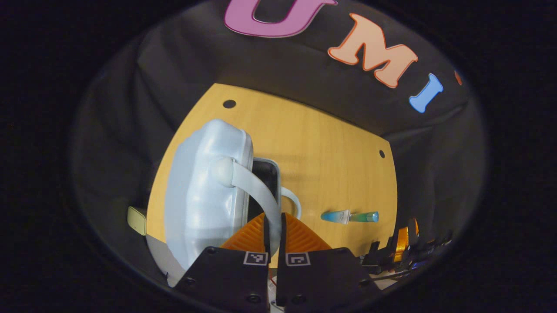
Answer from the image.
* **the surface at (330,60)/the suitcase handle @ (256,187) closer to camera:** The suitcase handle @ (256,187).
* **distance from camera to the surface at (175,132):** 748 mm.
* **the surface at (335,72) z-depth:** 388 mm.
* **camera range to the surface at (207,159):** 139 mm.
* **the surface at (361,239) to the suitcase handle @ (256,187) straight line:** 577 mm.
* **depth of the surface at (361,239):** 406 mm.
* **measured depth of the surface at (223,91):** 498 mm.
